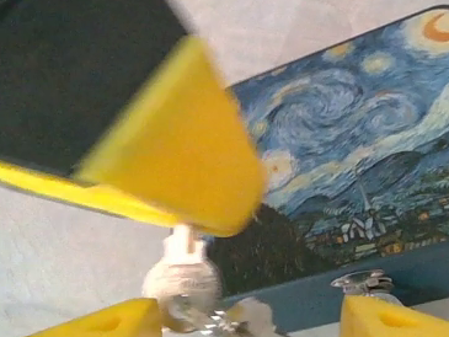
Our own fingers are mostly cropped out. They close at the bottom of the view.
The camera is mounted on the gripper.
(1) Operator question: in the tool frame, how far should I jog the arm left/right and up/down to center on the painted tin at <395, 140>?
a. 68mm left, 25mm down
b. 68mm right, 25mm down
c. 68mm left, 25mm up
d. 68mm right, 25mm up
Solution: b.
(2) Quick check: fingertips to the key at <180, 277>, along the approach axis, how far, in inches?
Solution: 0.4in
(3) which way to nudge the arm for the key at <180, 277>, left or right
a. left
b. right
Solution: a.
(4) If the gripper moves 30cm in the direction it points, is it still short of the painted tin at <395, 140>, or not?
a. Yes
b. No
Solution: b.
